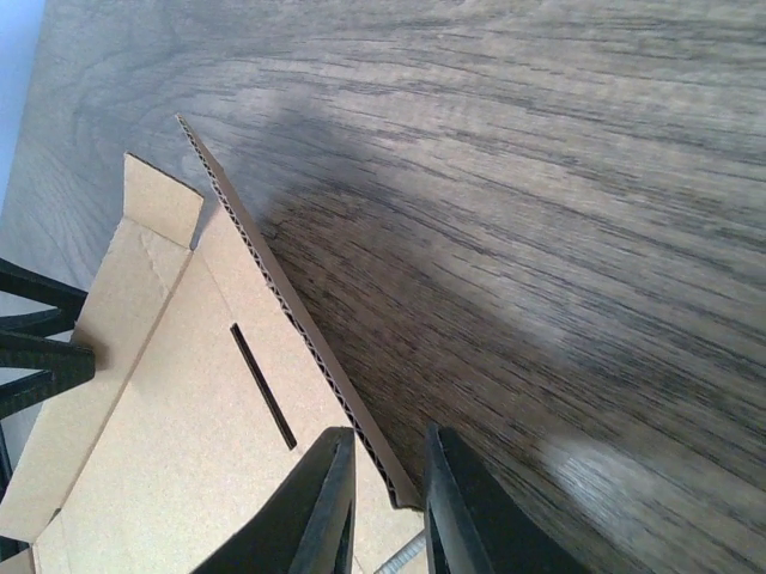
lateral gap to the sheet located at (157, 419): 3.8 inches to the left
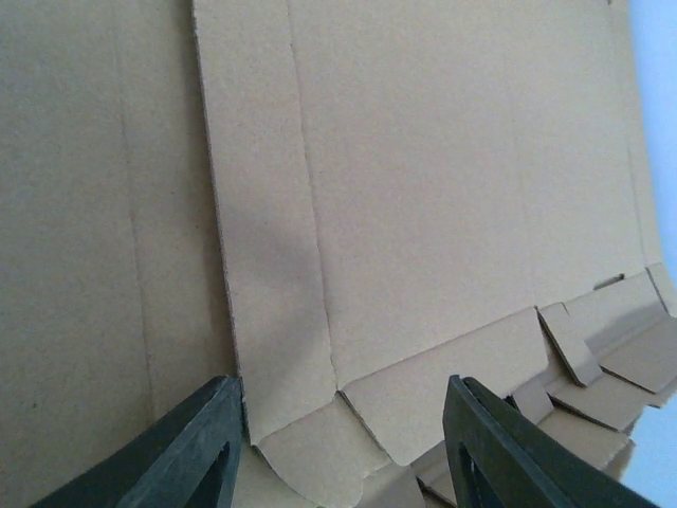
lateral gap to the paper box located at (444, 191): 1.8 inches to the right
